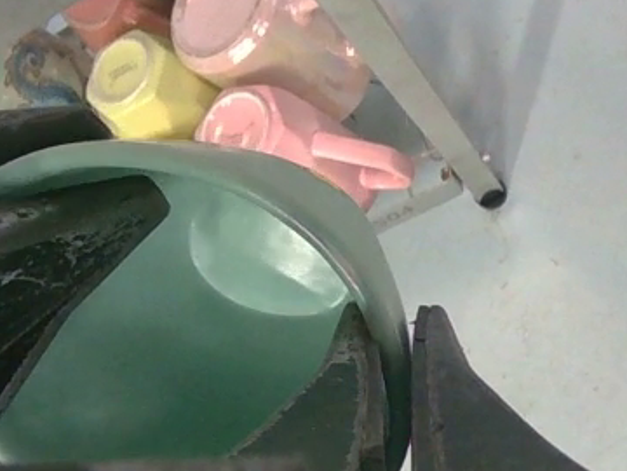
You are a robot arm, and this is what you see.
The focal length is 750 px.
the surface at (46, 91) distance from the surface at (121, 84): 0.10 m
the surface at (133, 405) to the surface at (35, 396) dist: 0.02 m
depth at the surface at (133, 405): 0.17 m
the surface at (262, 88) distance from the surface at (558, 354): 0.26 m
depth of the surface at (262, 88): 0.45 m
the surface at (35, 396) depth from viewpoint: 0.16 m
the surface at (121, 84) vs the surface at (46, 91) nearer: the surface at (121, 84)
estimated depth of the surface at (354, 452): 0.08 m
